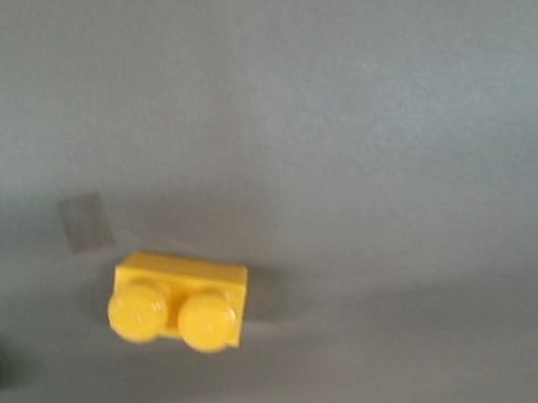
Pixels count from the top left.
(1) Please say which way the yellow block near <179, 300> must be moved horizontally for it to be centred in this photo.
Solution: right
(2) Is the width of the yellow block near <179, 300> greater than 10 centimetres? (yes/no)
Solution: no
